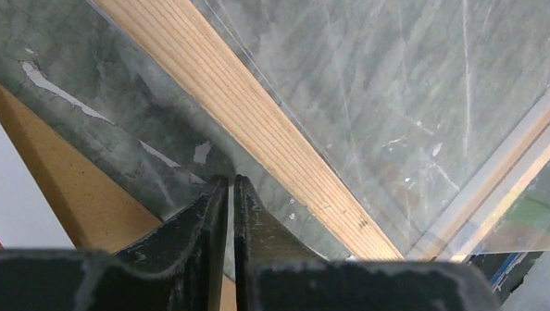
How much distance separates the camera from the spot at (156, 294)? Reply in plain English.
The picture puts the spot at (156, 294) at a depth of 4.4 cm.
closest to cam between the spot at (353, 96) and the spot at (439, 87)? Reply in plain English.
Weighing the spot at (353, 96) against the spot at (439, 87) for camera distance, the nearer is the spot at (353, 96).
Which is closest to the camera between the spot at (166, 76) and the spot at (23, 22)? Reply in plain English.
Of the spot at (166, 76) and the spot at (23, 22), the camera is closer to the spot at (23, 22).
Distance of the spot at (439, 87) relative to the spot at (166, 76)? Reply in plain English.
As the crow flies, the spot at (166, 76) to the spot at (439, 87) is 14.2 cm.
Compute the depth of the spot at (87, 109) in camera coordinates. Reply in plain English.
The depth of the spot at (87, 109) is 11.3 cm.
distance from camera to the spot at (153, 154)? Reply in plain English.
Relative to the camera, the spot at (153, 154) sits at a depth of 13.1 cm.
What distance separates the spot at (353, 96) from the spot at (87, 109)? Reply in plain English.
The spot at (353, 96) and the spot at (87, 109) are 10.7 cm apart.
